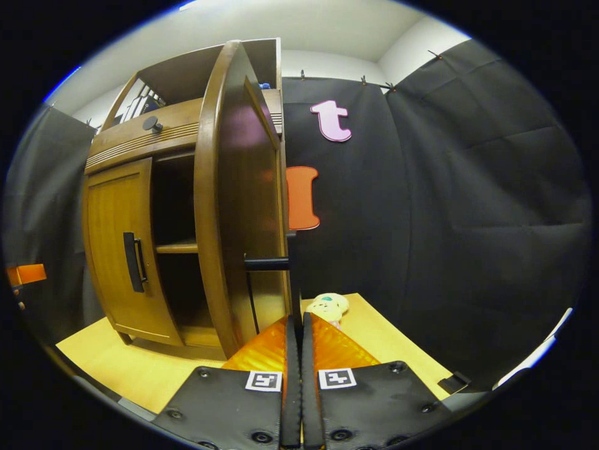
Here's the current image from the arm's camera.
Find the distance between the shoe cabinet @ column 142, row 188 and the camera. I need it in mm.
Approximately 339 mm.
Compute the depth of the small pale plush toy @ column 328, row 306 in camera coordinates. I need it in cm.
The depth is 70.8 cm.
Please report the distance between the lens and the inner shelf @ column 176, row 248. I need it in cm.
Roughly 37.6 cm from the viewpoint.
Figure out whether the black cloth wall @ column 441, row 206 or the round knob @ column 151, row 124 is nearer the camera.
I'd say the round knob.
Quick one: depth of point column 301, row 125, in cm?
Somewhere near 91.4 cm.
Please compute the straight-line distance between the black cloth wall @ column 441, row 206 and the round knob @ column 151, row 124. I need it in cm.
Estimated: 111.3 cm.
